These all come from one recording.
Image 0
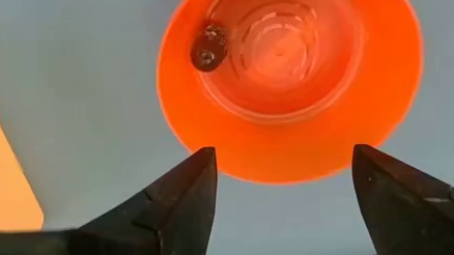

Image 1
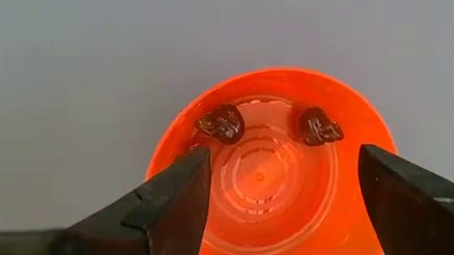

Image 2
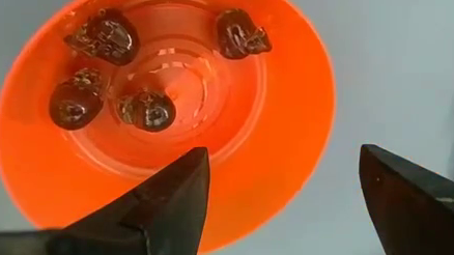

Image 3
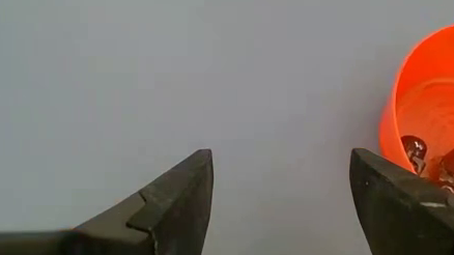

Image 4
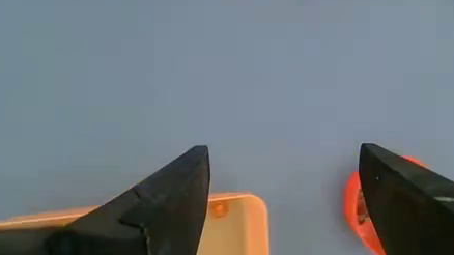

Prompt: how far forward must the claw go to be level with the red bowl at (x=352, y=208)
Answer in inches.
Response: The red bowl at (x=352, y=208) is 8.8 inches ahead.

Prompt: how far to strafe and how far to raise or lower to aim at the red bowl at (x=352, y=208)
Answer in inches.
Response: Translate 4.1 inches to the right and 7.3 inches down.

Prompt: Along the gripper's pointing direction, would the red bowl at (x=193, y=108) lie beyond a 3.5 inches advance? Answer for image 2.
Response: no

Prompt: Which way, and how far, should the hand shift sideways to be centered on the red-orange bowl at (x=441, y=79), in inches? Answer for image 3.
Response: 4.2 inches to the right, roughly.

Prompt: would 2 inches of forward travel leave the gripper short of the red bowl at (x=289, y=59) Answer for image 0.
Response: yes

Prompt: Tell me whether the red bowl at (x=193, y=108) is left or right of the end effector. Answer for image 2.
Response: The red bowl at (x=193, y=108)? left.

